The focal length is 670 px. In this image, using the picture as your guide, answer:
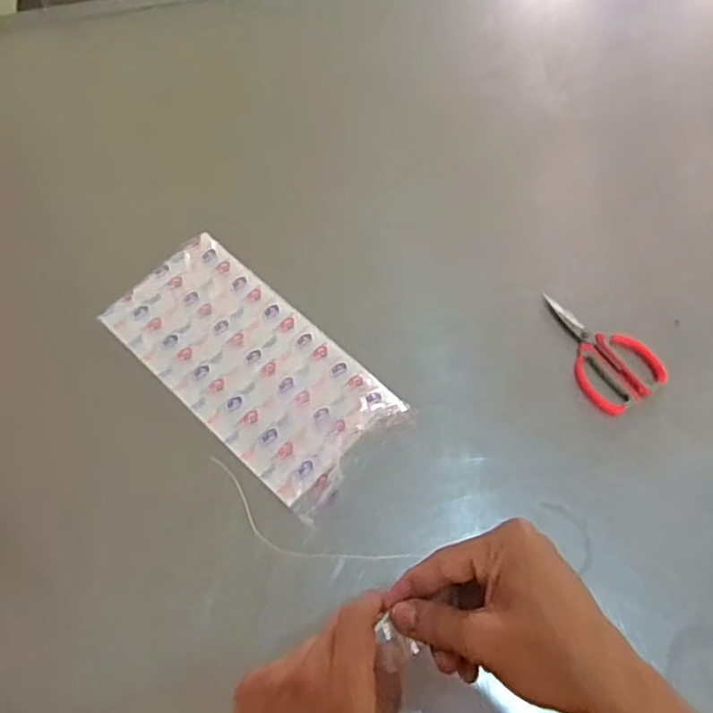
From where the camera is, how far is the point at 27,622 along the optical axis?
631 mm

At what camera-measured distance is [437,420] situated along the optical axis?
0.689 m

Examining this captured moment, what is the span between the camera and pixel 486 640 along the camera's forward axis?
12.93 inches

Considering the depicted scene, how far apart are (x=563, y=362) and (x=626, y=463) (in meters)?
0.119

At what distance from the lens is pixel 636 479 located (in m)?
0.651

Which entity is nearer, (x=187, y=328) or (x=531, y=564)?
(x=531, y=564)

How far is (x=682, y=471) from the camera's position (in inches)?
25.73

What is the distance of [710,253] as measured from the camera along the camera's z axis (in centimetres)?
190.1

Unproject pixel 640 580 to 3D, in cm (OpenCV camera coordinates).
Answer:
(25.5, 20.1, 60.5)

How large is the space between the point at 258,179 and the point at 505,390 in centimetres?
80.6

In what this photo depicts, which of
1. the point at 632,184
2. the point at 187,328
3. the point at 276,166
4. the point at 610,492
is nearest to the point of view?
the point at 610,492

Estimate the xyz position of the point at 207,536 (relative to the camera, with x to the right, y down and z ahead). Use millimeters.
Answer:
(-143, 173, 647)

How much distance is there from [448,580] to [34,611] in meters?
0.456

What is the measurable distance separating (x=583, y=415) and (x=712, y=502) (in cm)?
14.1

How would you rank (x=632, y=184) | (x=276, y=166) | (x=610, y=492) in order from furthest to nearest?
(x=632, y=184), (x=276, y=166), (x=610, y=492)

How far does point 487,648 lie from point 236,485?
0.378m

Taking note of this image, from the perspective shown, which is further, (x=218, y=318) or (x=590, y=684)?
(x=218, y=318)

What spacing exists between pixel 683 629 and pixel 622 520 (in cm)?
10.1

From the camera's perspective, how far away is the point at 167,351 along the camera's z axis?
28.48 inches

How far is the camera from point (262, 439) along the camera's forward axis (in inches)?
26.53

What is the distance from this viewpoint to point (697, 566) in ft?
2.008

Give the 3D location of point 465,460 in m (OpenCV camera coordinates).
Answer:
(0.109, 0.104, 0.673)

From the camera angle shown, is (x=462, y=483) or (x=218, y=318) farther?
(x=218, y=318)
